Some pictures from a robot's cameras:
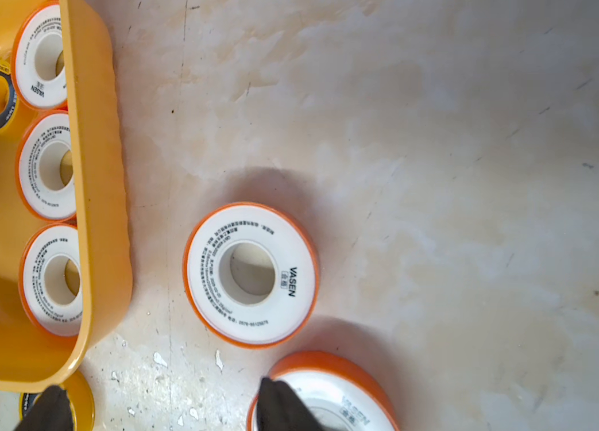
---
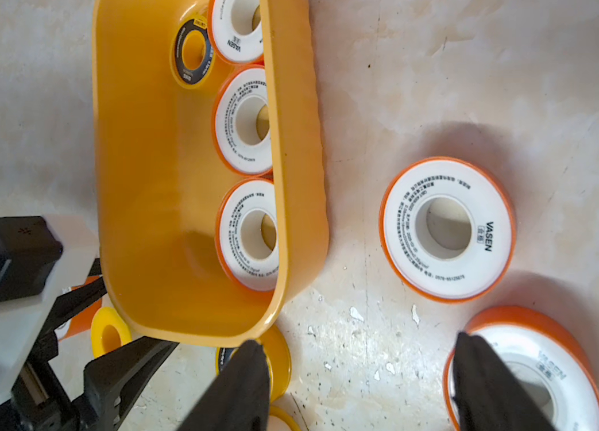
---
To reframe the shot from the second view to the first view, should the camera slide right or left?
right
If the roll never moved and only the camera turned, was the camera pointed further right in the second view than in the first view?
no
